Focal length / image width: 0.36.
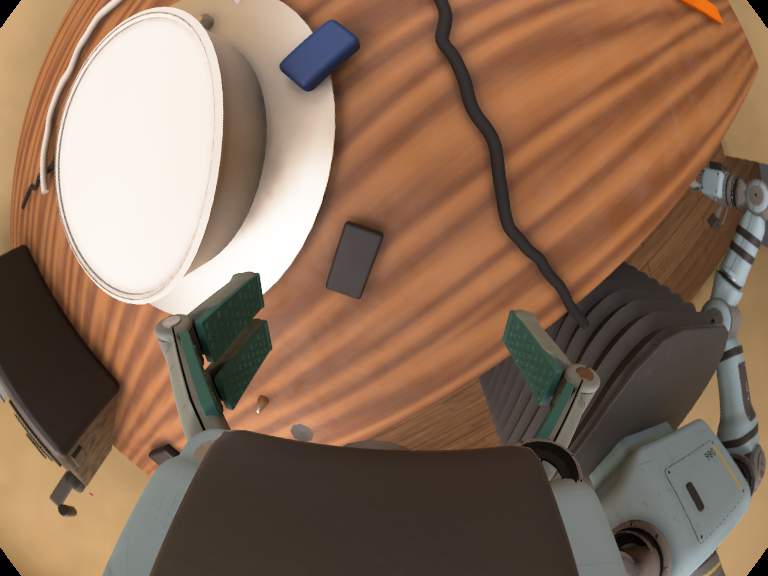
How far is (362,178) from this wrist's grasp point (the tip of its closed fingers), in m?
0.142

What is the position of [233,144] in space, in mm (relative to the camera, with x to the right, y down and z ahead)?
(-102, -98, 153)

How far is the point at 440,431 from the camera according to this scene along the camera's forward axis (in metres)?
1.484

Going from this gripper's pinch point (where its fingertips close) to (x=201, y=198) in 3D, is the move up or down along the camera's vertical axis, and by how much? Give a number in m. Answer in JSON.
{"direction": "up", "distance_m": 0.076}

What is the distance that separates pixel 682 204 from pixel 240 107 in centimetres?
190.5

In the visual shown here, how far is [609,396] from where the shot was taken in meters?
0.232

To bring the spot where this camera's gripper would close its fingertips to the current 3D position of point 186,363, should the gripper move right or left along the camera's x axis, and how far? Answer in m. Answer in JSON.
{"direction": "left", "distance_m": 0.055}

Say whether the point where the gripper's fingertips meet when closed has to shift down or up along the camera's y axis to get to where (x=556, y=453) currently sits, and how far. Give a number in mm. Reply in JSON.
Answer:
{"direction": "down", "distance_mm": 17}

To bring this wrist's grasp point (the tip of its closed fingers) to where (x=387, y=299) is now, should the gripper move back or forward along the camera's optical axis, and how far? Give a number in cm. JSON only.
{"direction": "forward", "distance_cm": 13.6}

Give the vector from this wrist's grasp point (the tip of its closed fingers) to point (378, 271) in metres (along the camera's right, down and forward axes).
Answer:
(-0.006, -0.031, 0.125)

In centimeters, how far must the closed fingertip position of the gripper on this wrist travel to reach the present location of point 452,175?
15.2

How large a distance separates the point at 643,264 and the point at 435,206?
152.4cm

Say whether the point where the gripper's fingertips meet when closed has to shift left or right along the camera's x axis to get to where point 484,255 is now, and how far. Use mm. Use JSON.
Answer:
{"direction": "right", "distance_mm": 92}

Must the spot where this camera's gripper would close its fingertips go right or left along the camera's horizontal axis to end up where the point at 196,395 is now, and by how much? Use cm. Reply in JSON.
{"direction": "left", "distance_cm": 4.5}

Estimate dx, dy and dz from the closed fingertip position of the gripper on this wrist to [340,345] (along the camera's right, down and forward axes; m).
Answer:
(-0.047, 0.046, 0.161)

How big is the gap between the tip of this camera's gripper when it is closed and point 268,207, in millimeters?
162

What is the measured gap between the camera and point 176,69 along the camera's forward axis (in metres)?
0.113

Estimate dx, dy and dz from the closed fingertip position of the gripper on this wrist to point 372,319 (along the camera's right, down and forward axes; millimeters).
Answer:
(-12, 16, 146)

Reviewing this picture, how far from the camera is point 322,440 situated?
369 millimetres

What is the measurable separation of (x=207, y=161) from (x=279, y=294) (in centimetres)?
15.6
